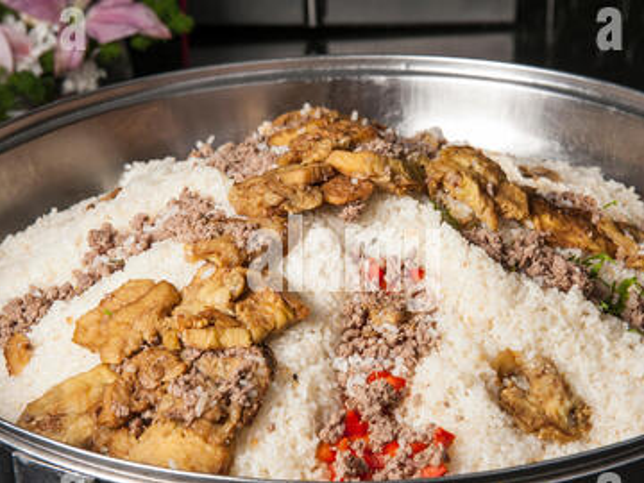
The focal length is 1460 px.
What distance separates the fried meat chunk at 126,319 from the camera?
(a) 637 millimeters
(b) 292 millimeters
a
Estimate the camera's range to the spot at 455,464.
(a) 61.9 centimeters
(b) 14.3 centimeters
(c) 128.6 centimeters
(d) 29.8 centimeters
a
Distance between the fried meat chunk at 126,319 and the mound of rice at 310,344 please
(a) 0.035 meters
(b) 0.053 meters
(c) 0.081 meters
c
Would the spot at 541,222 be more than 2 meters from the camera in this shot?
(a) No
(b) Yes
a
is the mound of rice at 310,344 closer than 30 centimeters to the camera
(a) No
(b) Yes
a
